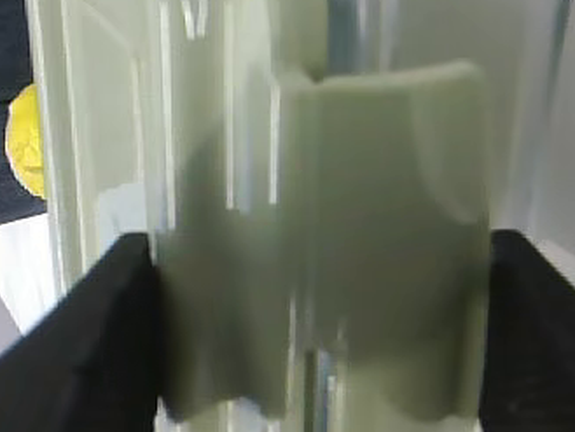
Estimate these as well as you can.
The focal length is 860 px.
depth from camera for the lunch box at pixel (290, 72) The depth is 8.6 centimetres.
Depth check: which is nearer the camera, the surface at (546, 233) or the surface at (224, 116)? The surface at (224, 116) is the nearer one.
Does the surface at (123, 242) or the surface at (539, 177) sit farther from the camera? The surface at (539, 177) is deeper.
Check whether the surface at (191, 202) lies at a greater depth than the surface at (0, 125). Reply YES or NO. NO
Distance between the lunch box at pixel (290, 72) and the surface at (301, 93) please Estimated: 0.3 centimetres.
